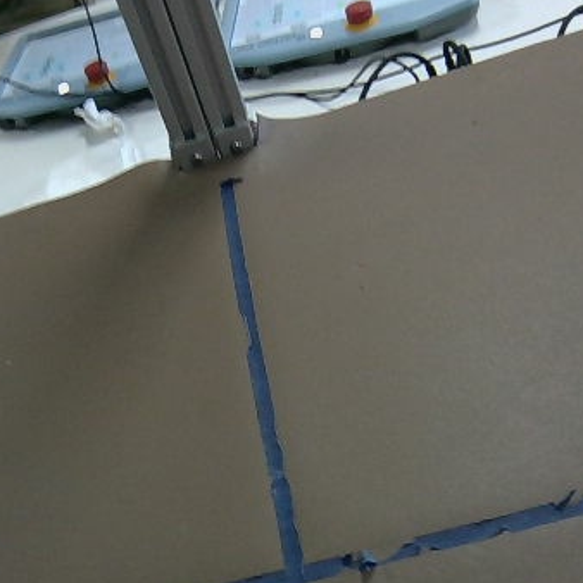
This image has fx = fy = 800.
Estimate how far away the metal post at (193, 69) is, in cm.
57.8
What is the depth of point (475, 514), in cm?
38.1
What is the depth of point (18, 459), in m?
0.488
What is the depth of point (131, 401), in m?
0.493
